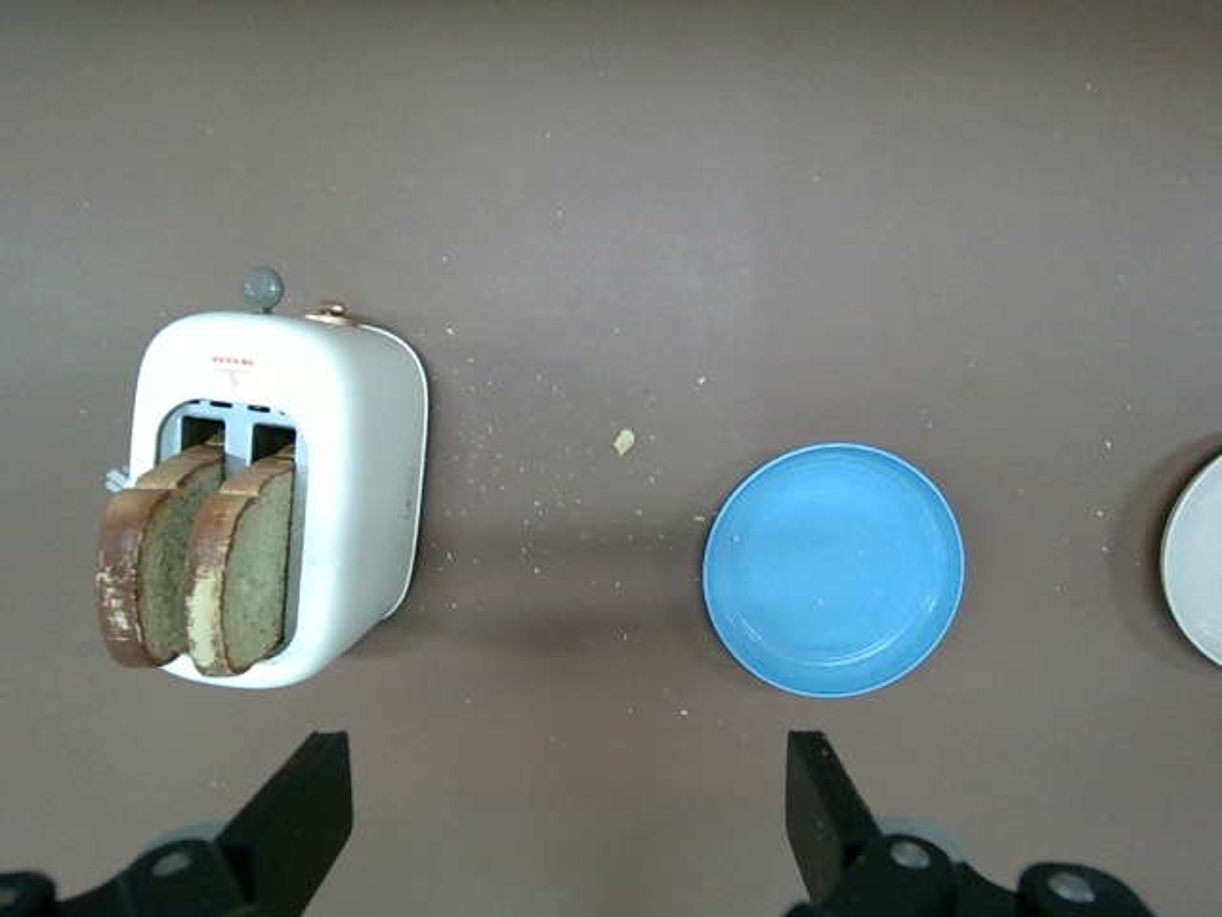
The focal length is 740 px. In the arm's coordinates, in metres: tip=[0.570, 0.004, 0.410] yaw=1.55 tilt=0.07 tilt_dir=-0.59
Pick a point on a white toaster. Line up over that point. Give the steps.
White toaster: pixel (365, 461)
Spot straight below the gripper: (624, 468)
Offset right in the image ≈ -0.151 m
Offset up in the image ≈ 0.027 m
Image right, in the arm's axes = (cos(yaw), sin(yaw)) = (cos(1.55), sin(1.55)) = (0.021, 1.000)
Image up, in the arm's axes = (-sin(yaw), cos(yaw)) = (-1.000, 0.021)
Move = offset right × image right + offset up × image up = -0.151 × (0.021, 1.000) + 0.027 × (-1.000, 0.021) = (-0.030, -0.150) m
Goal = tip + move = (0.570, 0.004) + (-0.030, -0.150) = (0.540, -0.146) m
Length of the move = √((-0.030)² + (-0.150)²) = 0.153 m
Lined up before moving (within 0.02 m)? 0.153 ≥ 0.02, so no
